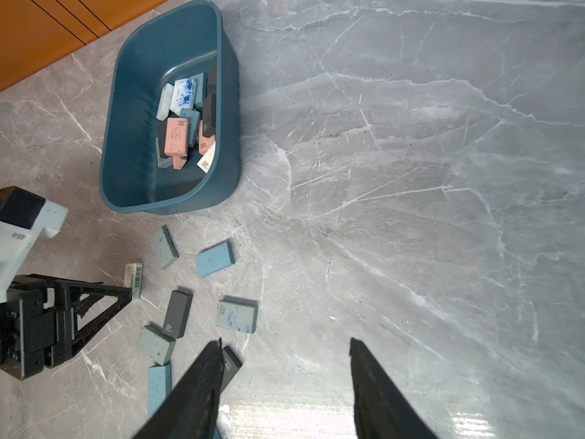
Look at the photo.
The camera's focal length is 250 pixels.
From the camera's point of view, which is nearer: the spot at pixel (569, 426) or the spot at pixel (462, 77)?
the spot at pixel (569, 426)
Is the spot at pixel (293, 364) less than 20 in from the camera? (Y/N)
Y
Kindly provide the distance between the spot at pixel (462, 77) and the spot at pixel (569, 426). Answer in inches.
around 11.0 in
Which is nearer to the camera, would you say: the spot at pixel (245, 191) or the spot at pixel (410, 255)?
the spot at pixel (410, 255)
the depth at the spot at pixel (54, 331) (inches)?
around 8.2 in
Distance between the spot at pixel (410, 255) and the spot at pixel (54, 331) please
Answer in inches.
around 12.7 in
How far does the spot at pixel (293, 364) sit from the spot at pixel (178, 171) (inches)?
around 10.4 in
How far does the spot at pixel (178, 171) lie from the point of view of this shot (inches)?
around 13.0 in
